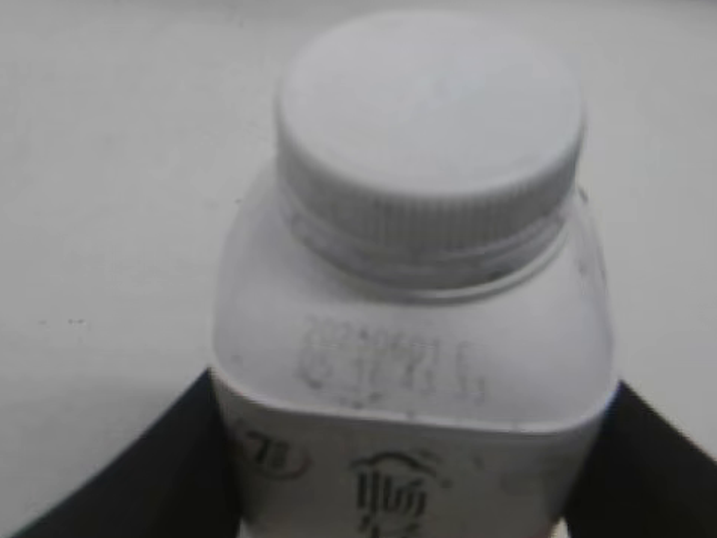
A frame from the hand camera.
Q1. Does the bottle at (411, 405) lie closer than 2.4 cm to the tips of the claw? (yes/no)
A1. no

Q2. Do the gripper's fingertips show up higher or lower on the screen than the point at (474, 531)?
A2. higher

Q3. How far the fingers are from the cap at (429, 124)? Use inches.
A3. 2.2

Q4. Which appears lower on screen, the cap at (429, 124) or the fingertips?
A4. the fingertips

